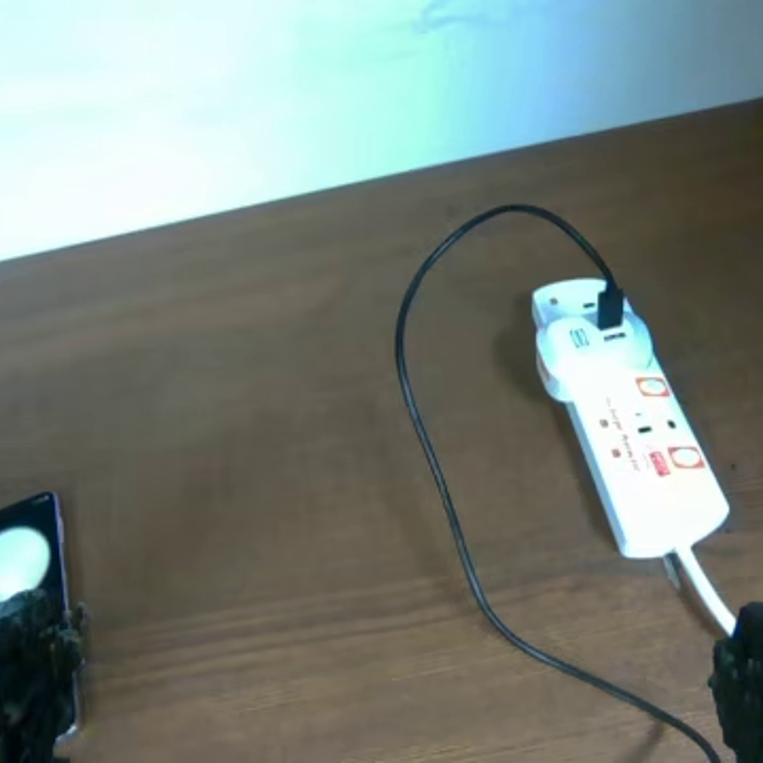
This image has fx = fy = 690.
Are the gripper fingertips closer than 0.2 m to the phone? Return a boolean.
false
